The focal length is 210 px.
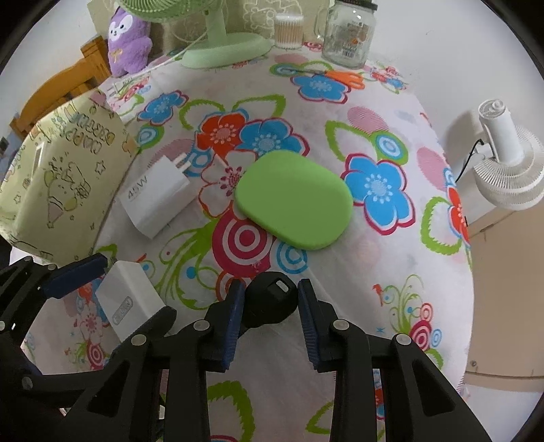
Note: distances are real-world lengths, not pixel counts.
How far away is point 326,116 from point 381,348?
0.224 m

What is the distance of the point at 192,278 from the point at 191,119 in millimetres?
181

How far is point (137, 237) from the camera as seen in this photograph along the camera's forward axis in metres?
0.156

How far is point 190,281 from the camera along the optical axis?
14.4 cm

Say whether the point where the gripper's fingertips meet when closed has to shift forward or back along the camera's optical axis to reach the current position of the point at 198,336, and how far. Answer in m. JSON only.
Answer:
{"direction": "back", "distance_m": 0.061}

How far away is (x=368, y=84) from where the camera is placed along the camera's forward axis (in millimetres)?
237

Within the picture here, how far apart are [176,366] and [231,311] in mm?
38

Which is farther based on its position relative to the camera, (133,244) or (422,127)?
(422,127)

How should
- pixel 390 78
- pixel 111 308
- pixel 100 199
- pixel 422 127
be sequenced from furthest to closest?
pixel 390 78
pixel 422 127
pixel 100 199
pixel 111 308

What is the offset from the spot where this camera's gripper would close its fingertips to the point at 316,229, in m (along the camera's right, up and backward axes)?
(0.032, 0.039, -0.020)

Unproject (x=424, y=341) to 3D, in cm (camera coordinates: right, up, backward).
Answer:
(12.8, -9.0, -12.1)

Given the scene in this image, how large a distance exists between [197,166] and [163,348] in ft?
0.522

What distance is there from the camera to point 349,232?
0.155 m

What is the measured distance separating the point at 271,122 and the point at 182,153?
97 millimetres

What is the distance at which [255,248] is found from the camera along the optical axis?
15.3cm

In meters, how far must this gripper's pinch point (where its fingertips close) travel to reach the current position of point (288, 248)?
0.036

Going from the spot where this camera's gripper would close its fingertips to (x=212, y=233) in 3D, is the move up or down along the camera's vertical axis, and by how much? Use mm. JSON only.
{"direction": "up", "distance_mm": 36}

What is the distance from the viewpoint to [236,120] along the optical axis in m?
0.201

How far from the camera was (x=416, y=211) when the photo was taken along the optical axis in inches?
6.35

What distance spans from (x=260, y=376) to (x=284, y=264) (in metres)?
0.083

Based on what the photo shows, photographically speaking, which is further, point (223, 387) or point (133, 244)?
point (133, 244)

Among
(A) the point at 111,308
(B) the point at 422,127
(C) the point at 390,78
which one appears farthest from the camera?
(C) the point at 390,78

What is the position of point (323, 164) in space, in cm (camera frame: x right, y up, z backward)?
(4.8, 6.2, -17.8)

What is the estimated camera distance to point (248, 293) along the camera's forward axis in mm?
117

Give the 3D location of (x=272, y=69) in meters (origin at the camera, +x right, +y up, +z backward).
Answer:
(0.003, 0.247, -0.247)

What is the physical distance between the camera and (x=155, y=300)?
115 mm

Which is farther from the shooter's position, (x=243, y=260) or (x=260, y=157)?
(x=260, y=157)
